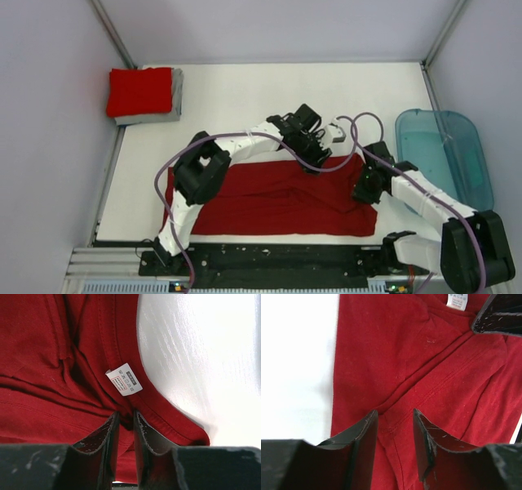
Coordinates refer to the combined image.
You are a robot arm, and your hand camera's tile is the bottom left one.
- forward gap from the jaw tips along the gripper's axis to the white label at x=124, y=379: 0.7 centimetres
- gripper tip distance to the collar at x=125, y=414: 0.3 centimetres
